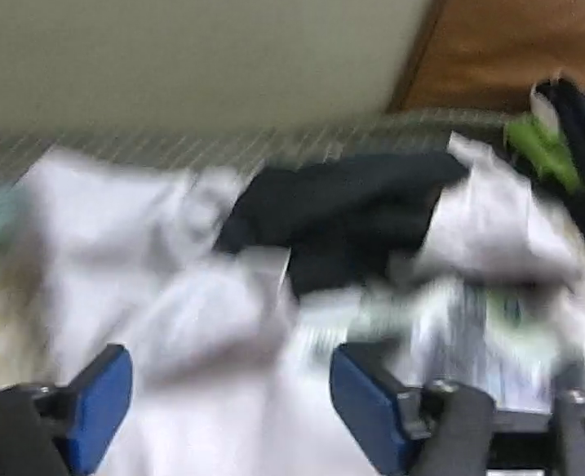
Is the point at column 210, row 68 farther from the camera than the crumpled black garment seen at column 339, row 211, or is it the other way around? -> The point at column 210, row 68
